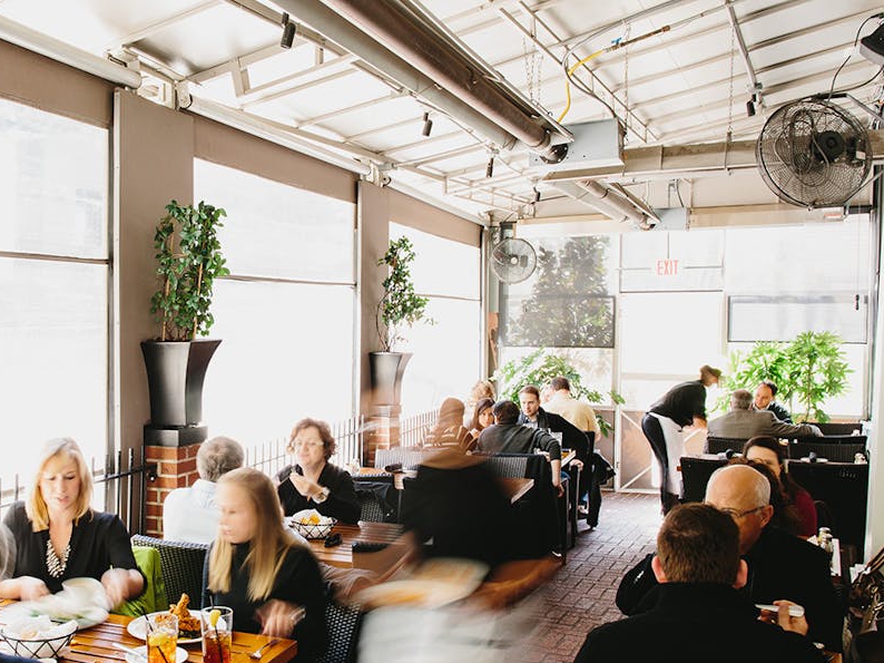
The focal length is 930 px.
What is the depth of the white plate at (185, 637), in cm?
291.4
